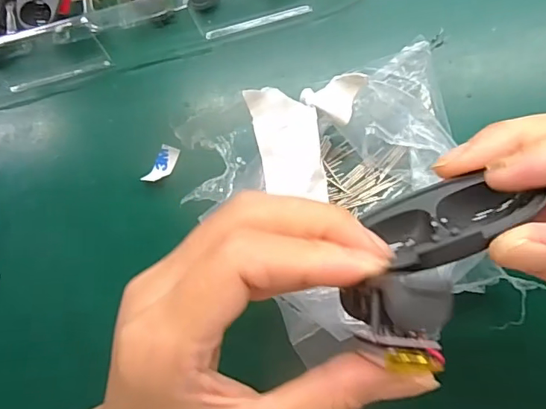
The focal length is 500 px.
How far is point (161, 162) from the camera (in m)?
0.268
